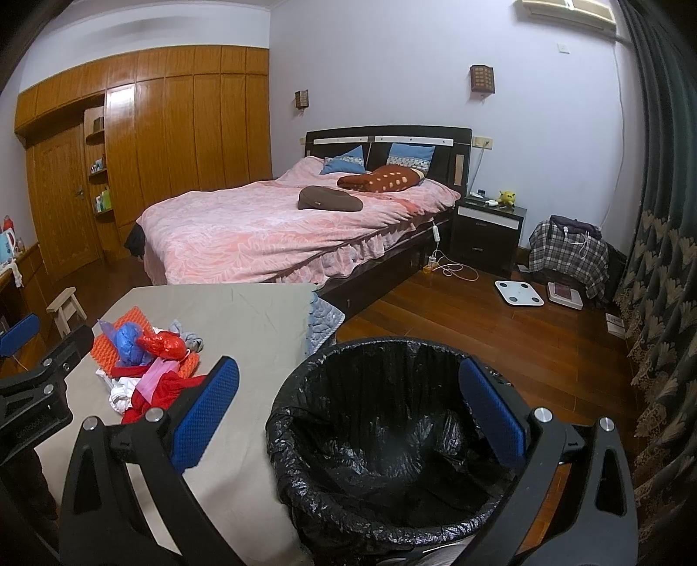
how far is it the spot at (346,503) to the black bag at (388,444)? Roughly 0.16 m.
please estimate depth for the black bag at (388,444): Roughly 0.38 m.
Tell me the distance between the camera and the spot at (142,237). Roughly 1.45 m.
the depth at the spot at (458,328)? Roughly 1.24 m.
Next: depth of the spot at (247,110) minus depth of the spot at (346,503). Roughly 2.63 m.
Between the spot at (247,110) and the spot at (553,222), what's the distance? Roughly 3.70 m.
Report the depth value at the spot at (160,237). Roughly 0.89 m.
